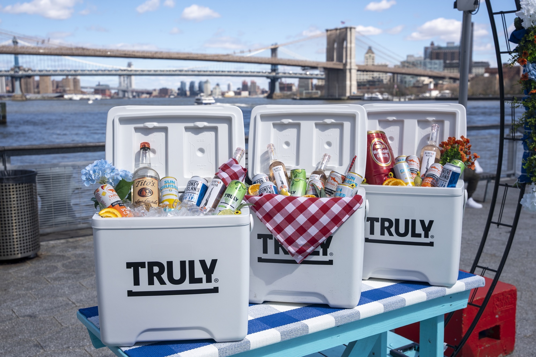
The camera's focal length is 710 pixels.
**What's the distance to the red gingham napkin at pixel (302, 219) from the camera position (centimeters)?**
~209 centimeters

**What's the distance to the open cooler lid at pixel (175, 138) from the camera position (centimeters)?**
~231 centimeters

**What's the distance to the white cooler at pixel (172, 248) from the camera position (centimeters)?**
~192 centimeters

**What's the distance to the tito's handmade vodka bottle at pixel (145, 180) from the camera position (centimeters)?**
~212 centimeters

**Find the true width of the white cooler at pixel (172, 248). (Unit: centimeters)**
~42 centimeters

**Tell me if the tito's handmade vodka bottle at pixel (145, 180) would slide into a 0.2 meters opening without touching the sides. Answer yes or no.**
yes

